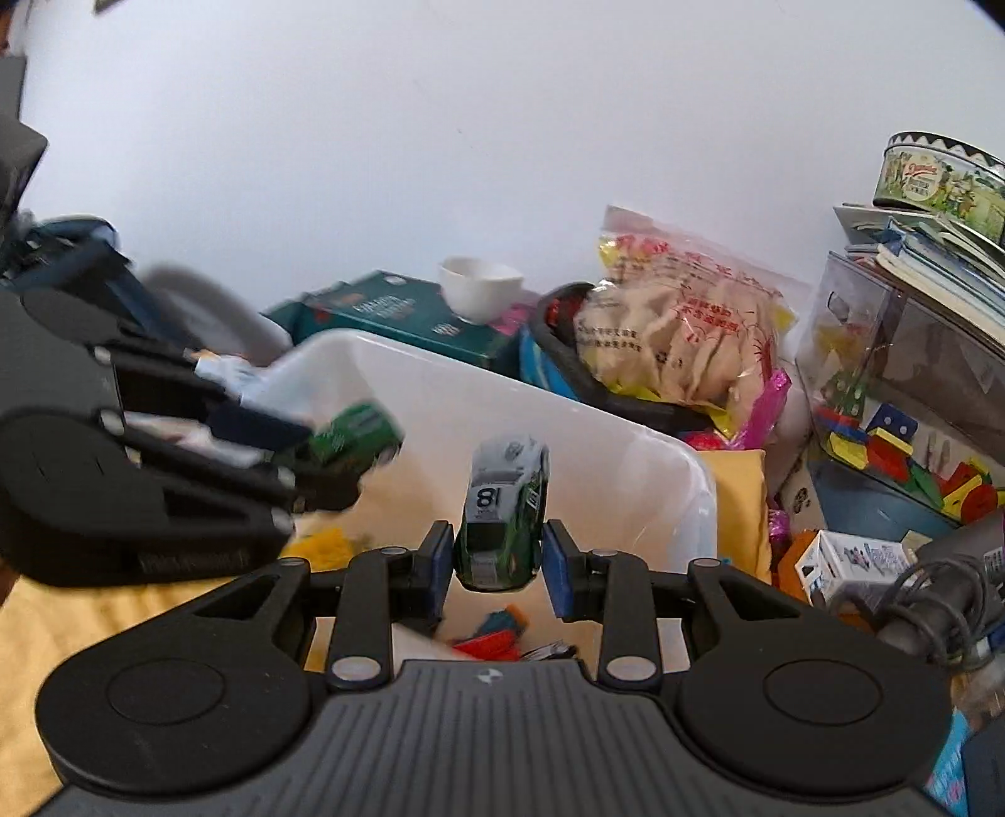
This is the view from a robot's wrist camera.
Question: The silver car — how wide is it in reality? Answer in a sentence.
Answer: The silver car has a width of 2.4 cm.

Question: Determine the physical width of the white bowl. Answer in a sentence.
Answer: The real width of the white bowl is roughly 9.3 cm.

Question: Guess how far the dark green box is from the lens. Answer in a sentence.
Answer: From the look of it, the dark green box is 52.0 cm from the camera.

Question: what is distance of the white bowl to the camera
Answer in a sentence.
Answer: The camera depth at the white bowl is 49.8 cm.

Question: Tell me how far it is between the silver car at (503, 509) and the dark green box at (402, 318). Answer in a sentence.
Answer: The silver car and the dark green box are 42.8 cm apart.

